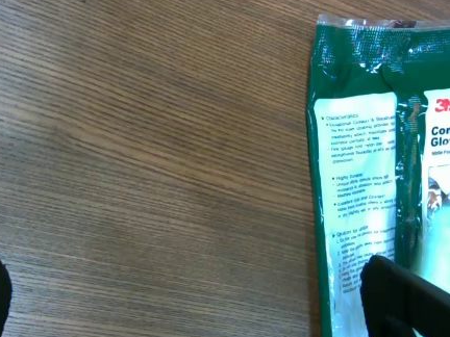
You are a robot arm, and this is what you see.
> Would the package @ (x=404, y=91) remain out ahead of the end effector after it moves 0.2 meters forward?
no
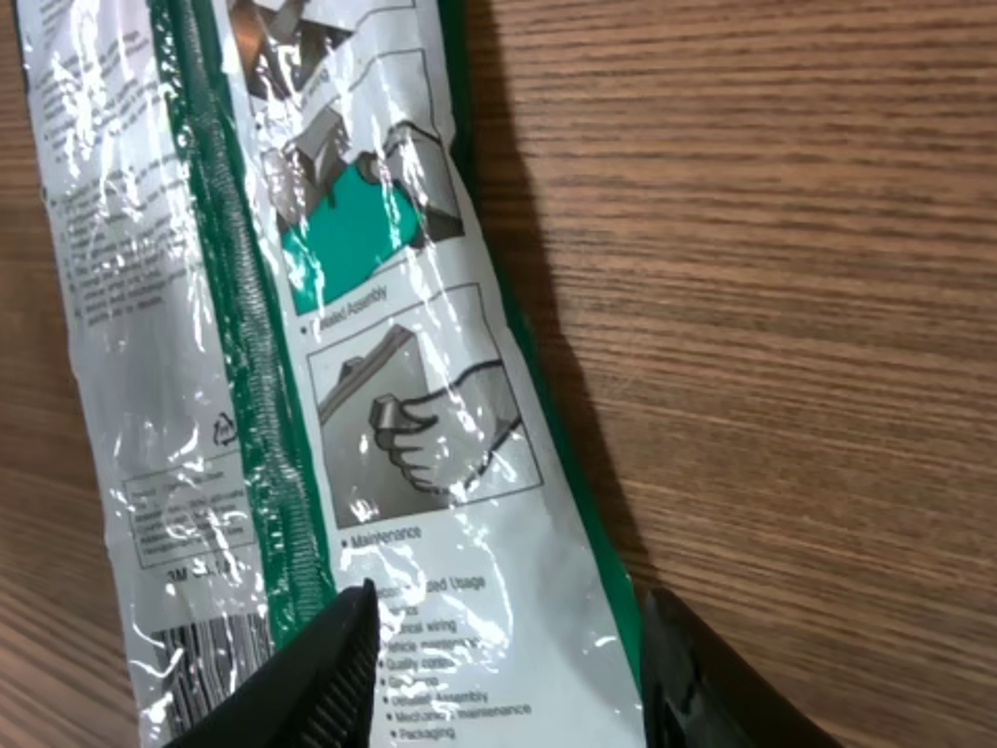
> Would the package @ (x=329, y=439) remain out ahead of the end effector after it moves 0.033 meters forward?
yes
